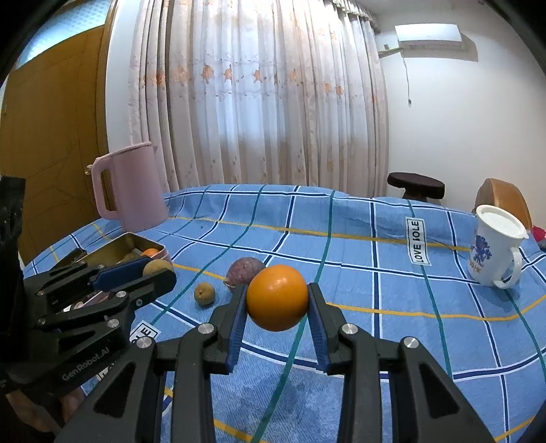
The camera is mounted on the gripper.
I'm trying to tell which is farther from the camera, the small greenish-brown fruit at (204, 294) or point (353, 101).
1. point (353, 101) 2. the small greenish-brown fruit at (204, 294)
1. point (353, 101)

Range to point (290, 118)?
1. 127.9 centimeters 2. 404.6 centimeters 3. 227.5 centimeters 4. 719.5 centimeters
1. 127.9 centimeters

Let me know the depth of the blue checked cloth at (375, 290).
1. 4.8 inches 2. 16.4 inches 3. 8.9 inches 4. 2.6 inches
3. 8.9 inches

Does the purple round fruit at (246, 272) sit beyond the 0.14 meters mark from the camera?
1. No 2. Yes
2. Yes

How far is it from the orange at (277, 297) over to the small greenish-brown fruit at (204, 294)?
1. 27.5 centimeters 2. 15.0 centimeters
2. 15.0 centimeters

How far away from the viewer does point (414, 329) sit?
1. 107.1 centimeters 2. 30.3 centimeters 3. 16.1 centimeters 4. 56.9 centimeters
3. 16.1 centimeters

